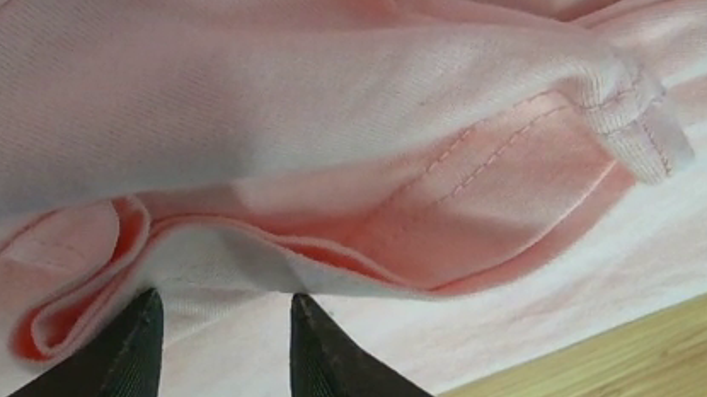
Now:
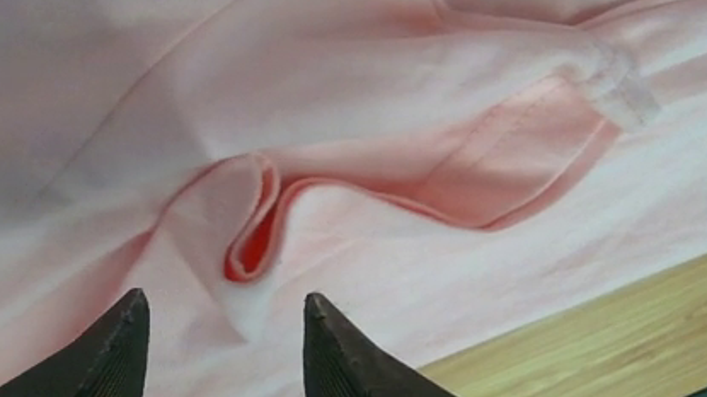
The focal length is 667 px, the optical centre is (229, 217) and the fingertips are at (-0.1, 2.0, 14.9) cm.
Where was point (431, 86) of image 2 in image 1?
[382, 102]
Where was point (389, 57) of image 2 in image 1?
[323, 57]
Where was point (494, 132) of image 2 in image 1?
[463, 163]
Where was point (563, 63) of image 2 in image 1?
[567, 77]
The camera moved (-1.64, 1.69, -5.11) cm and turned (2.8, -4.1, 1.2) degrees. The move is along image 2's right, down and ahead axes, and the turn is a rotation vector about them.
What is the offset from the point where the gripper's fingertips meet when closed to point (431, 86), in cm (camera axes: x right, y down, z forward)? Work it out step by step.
Same point in image 1: (382, 102)
Lens distortion: small
Without the rotation = (382, 102) rotated by (-2.8, 4.1, -1.2) degrees = (430, 130)
Disparity in y = 130 - 86 = 44 px
Pixels from centre = 130 - 217 = -87 px
Depth = (focal length · move down - pixels from centre · move ahead) / disparity = (667 · 1.69 - (-87) · (-5.11)) / 44 = (1127.23 - 444.57) / 44 = 682.66 / 44 = 15.5 cm
Right of the camera = (x - centre x) · depth / focal length = (431 - 229) · 15.5 / 667 = 4.7 cm
Down from the camera = (y - centre y) · depth / focal length = (86 - 217) · 15.5 / 667 = -3.0 cm
From the fingertips = (right, down, depth) - fingertips = (4.7, -3.0, 15.5) - (-0.1, 2.0, 14.9) = (4.8, -5.0, 0.6) cm
Between the fingers? no
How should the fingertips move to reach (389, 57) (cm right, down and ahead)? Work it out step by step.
Same point in image 1: (323, 57)
Lens distortion: small
Without the rotation = (323, 57) rotated by (-2.8, 4.1, -1.2) degrees = (368, 87)
Disparity in y = 87 - 57 = 30 px
Pixels from centre = 87 - 217 = -130 px
Depth = (focal length · move down - pixels from centre · move ahead) / disparity = (667 · 1.69 - (-130) · (-5.11)) / 30 = (1127.23 - 664.3) / 30 = 462.93 / 30 = 15.4 cm
Right of the camera = (x - centre x) · depth / focal length = (389 - 229) · 15.4 / 667 = 3.7 cm
Down from the camera = (y - centre y) · depth / focal length = (57 - 217) · 15.4 / 667 = -3.7 cm
From the fingertips = (right, down, depth) - fingertips = (3.7, -3.7, 15.4) - (-0.1, 2.0, 14.9) = (3.8, -5.7, 0.5) cm
Between the fingers? no
